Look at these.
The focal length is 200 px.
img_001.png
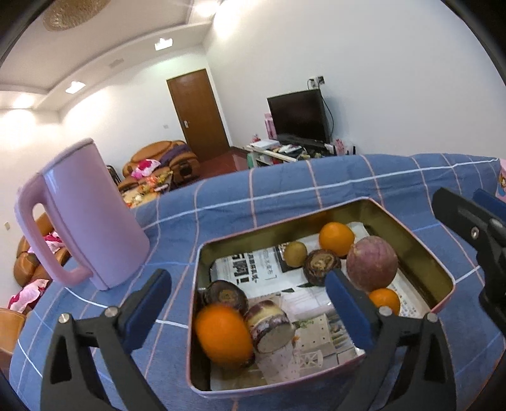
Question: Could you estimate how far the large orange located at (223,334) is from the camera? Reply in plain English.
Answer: Depth: 10.6 cm.

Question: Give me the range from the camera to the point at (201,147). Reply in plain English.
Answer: That's 391.9 cm.

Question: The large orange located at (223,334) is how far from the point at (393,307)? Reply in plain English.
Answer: They're about 12.3 cm apart.

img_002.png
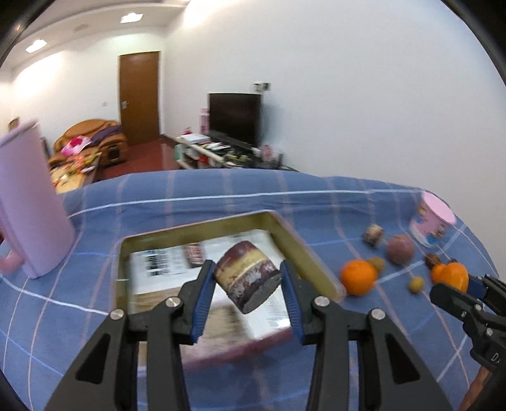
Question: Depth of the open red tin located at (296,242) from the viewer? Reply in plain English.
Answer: 21.5 cm.

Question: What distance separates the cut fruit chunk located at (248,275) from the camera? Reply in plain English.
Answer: Looks like 9.7 cm.

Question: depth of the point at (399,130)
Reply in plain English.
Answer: About 73.5 cm.

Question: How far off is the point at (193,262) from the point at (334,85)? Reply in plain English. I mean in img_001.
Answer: It comes to 153.2 cm.

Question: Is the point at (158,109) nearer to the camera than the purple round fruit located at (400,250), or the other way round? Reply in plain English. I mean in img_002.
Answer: The purple round fruit located at (400,250) is nearer.

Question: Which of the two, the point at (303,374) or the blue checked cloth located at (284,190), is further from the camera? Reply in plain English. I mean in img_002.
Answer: It would be the blue checked cloth located at (284,190).

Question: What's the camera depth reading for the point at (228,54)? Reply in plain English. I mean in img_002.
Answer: 149.1 cm.

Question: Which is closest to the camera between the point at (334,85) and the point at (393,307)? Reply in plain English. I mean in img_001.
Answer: Going with the point at (393,307).

